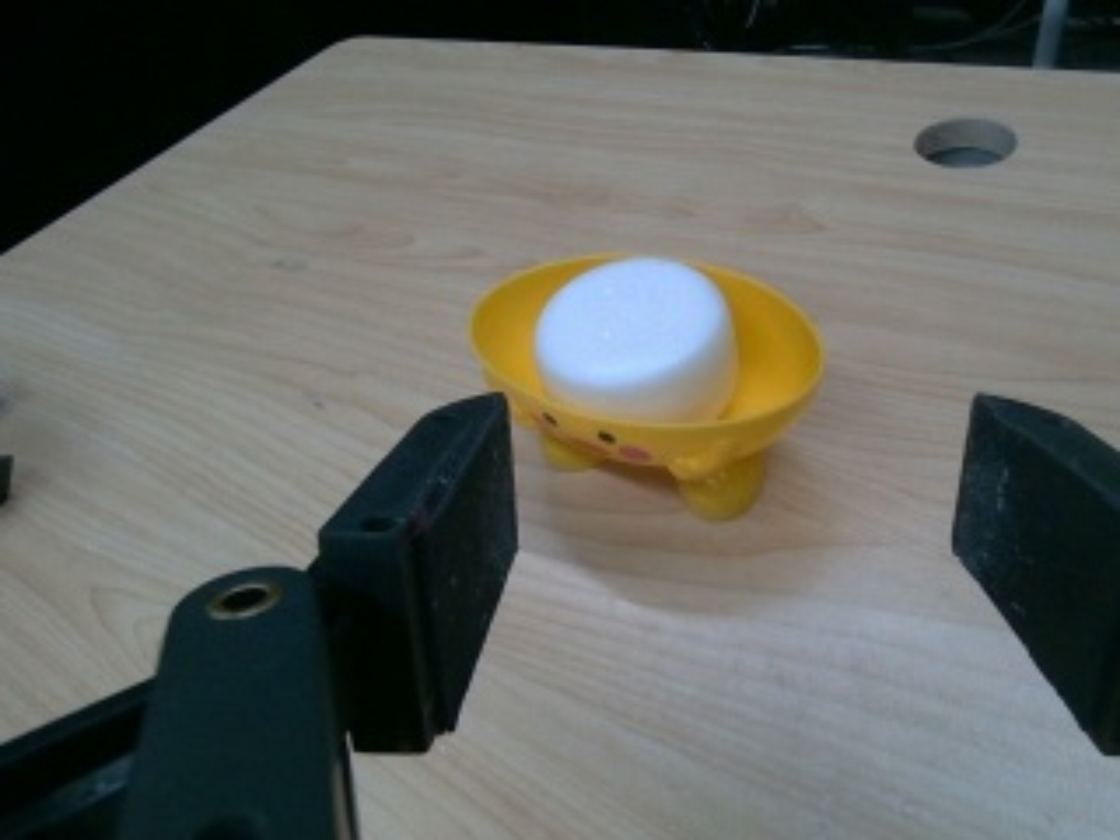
Prompt: Would the white ball turn out narrow enough for fingers spreading to 4 cm? Return JSON.
Response: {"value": false}

Prompt: So if the white ball seen at [635, 341] were to go to where the yellow dish seen at [715, 449] is, what's that move in the camera's left/right, up/down and forward/back? [centimeters] Use signs: + is right and up and forward. Return JSON.
Response: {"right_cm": 2.4, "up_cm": -3.3, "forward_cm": -1.0}

